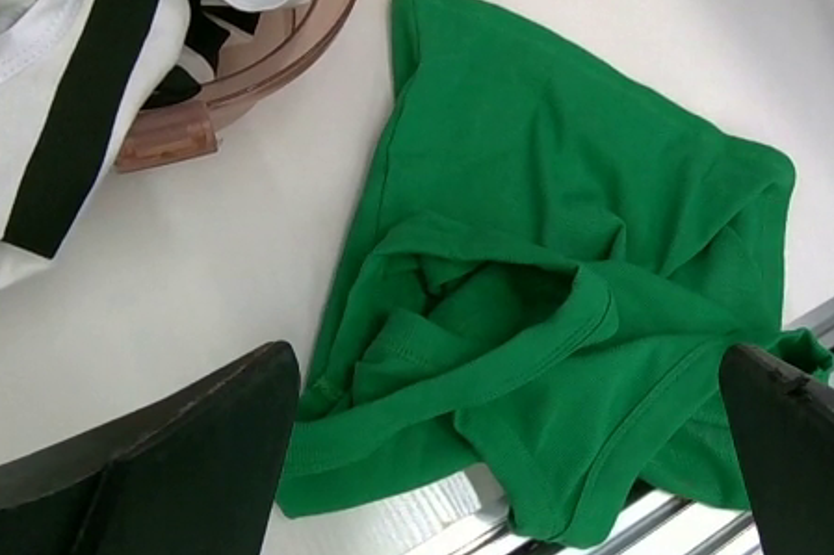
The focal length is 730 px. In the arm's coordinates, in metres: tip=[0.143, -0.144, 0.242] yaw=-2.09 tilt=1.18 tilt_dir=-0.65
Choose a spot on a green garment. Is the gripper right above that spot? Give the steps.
Green garment: at (578, 188)
Going straight down, the gripper lands at: (382, 430)
Error right in the image ≈ 0.111 m
Error up in the image ≈ 0.147 m
Image right, in the arm's axes = (cos(yaw), sin(yaw)) = (cos(-2.09), sin(-2.09)) = (-0.496, -0.868)
Image up, in the arm's axes = (-sin(yaw), cos(yaw)) = (0.868, -0.496)
Move = error right × image right + error up × image up = 0.111 × (-0.496, -0.868) + 0.147 × (0.868, -0.496) = (0.073, -0.169) m
Target = tip + move = (0.143, -0.144) + (0.073, -0.169) = (0.216, -0.313) m
Distance to move = √(0.073² + (-0.169)²) = 0.184 m
Lined up (within 0.02 m)? 0.184 ≥ 0.02, so no
